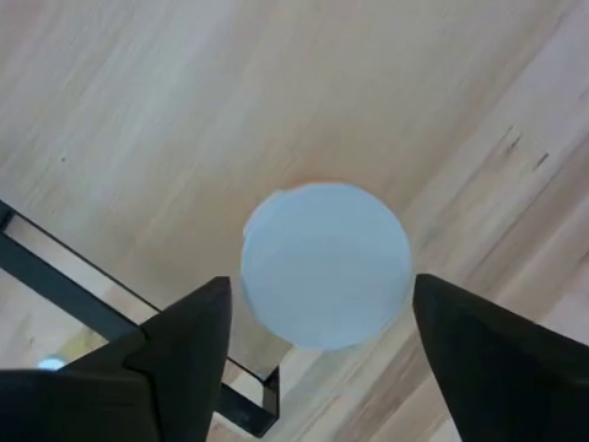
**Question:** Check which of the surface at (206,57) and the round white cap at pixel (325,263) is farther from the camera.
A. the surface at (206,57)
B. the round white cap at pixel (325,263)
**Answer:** A.

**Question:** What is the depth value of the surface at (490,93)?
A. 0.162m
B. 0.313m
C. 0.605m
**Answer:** A.

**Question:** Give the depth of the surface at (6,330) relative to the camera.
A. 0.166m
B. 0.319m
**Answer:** B.

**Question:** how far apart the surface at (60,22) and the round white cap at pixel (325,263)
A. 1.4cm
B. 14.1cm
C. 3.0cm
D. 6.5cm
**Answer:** B.

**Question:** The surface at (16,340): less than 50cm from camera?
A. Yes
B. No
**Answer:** A.

